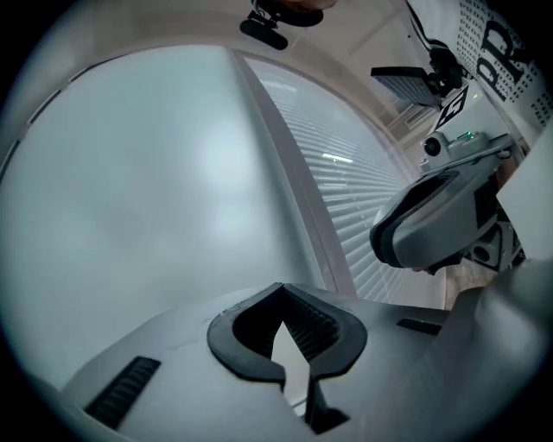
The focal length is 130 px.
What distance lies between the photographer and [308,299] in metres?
0.08

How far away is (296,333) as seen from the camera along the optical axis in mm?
83

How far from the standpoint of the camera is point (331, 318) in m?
0.06

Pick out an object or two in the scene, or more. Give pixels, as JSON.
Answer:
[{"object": "post", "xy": [294, 172]}, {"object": "glass", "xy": [146, 172]}]
